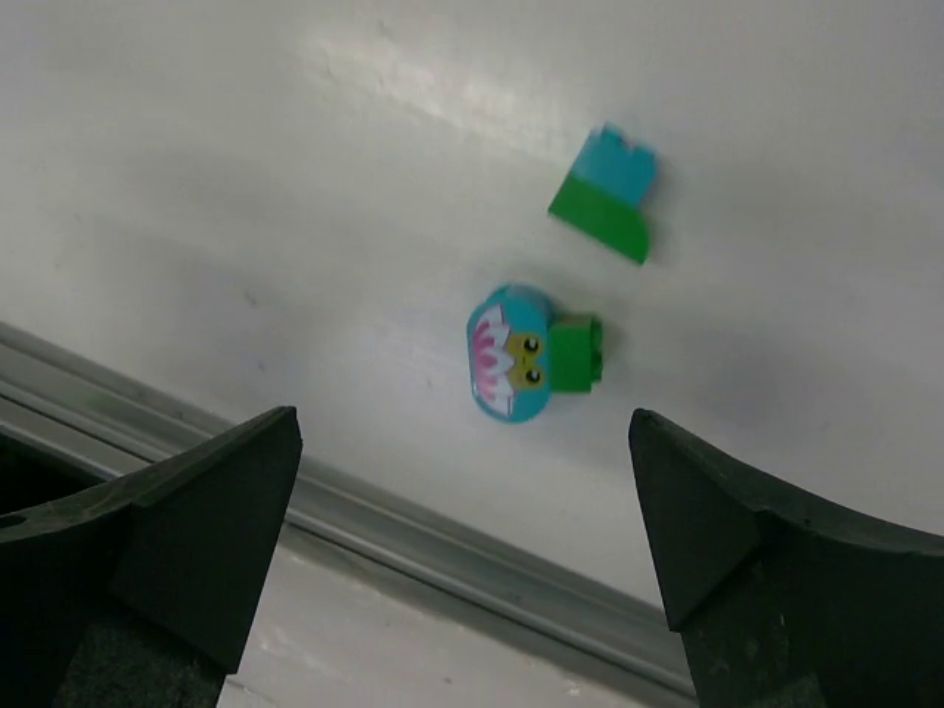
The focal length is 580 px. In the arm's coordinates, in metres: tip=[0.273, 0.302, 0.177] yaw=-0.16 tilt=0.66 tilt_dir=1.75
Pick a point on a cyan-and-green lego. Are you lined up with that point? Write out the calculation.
Cyan-and-green lego: pixel (598, 199)
Going straight down, the gripper lands at: (541, 326)
Offset right in the picture ≈ 0.023 m
Offset up in the picture ≈ 0.056 m
Picture right, in the arm's axes = (cos(yaw), sin(yaw)) = (cos(-0.16), sin(-0.16)) = (0.987, -0.159)
Picture up, in the arm's axes = (-sin(yaw), cos(yaw)) = (0.159, 0.987)
Move = offset right × picture right + offset up × picture up = 0.023 × (0.987, -0.159) + 0.056 × (0.159, 0.987) = (0.032, 0.052) m
Goal = tip + move = (0.273, 0.302) + (0.032, 0.052) = (0.305, 0.354) m
Length of the move = √(0.032² + 0.052²) = 0.061 m
Lined up (within 0.02 m)? 0.061 ≥ 0.02, so no
